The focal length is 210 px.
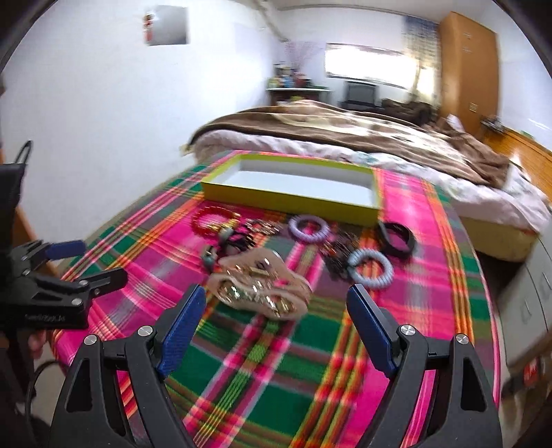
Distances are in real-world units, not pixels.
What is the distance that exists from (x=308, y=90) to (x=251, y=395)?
2829mm

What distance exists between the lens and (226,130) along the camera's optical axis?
0.85 metres

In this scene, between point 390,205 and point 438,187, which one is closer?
point 390,205

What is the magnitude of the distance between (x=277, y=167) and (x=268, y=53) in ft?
9.01

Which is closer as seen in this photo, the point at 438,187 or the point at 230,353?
the point at 230,353

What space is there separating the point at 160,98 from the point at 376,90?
2.46 metres

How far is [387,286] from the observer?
0.20m

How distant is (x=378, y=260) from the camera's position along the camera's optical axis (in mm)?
222

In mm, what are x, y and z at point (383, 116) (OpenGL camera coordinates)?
(1032, 1079, -1596)

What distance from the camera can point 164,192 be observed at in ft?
1.25

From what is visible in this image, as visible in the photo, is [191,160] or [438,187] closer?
[438,187]

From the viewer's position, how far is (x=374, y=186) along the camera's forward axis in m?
0.33

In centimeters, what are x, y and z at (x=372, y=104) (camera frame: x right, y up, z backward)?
(126.0, 162.0, -215.2)

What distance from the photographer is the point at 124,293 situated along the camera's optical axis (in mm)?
191

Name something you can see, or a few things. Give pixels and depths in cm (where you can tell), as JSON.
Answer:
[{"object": "red bead bracelet", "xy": [214, 217]}, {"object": "pale blue bracelet", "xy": [370, 268]}, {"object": "black band", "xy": [397, 240]}, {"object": "empty yellow-green box", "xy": [290, 199], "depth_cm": 28.8}, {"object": "purple bracelet", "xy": [308, 227]}]

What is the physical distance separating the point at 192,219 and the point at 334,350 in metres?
0.26

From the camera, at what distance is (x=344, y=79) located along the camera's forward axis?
7.181 feet

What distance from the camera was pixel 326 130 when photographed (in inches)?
37.22
